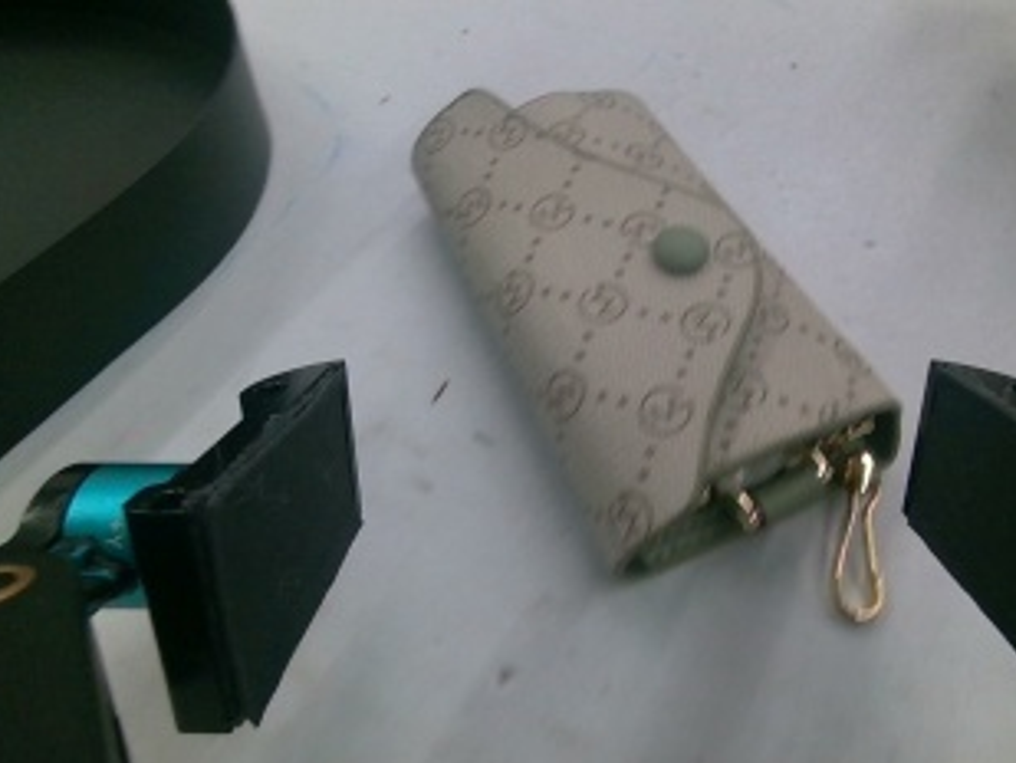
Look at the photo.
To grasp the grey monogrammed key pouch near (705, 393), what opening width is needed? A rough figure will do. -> Just about 0.05 m.
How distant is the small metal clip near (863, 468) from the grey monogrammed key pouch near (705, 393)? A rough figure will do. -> Around 0.04 m.
